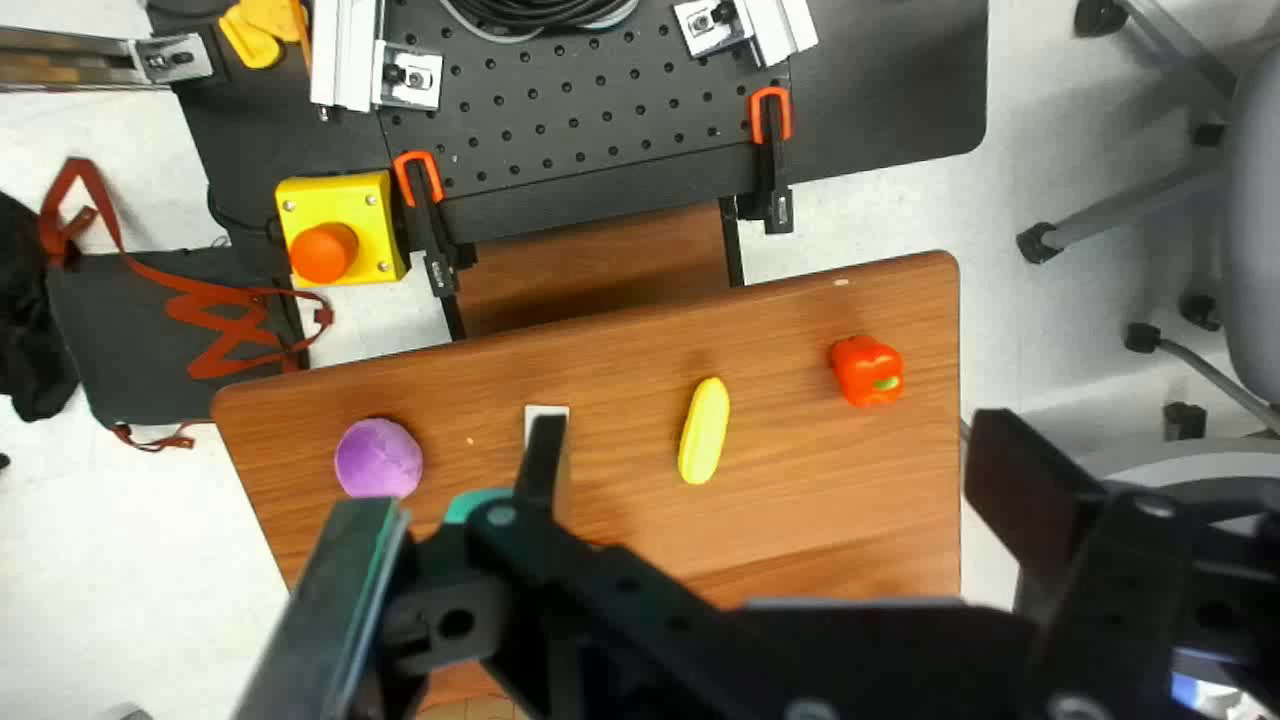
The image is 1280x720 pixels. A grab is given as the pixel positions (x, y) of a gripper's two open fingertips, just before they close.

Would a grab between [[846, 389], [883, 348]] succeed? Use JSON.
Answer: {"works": false, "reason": "too_narrow"}

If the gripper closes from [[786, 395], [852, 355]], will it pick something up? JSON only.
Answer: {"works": false, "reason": "finger_hits_object"}

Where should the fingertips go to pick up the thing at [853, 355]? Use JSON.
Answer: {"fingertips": [[833, 400], [896, 336]]}

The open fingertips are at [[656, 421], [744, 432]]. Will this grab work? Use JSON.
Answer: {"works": true}

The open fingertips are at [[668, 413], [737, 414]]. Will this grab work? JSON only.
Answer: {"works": true}

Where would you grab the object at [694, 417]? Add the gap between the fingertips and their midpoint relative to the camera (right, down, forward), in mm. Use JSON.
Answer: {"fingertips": [[672, 418], [731, 427]], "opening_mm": 51, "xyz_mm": [50, 50, 604]}

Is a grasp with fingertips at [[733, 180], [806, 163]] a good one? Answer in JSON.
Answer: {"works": true}

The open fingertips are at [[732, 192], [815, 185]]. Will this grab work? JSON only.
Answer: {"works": true}

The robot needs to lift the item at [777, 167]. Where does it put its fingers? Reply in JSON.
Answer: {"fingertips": [[746, 167], [793, 156]]}

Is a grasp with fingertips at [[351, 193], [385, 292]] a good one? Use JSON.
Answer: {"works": false, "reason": "slips"}

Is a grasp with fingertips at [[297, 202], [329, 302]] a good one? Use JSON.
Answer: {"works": true}

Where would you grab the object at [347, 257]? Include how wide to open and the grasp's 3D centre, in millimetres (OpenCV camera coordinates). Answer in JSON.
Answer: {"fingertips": [[299, 215], [357, 281]], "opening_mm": 59, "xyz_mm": [-223, -80, 525]}

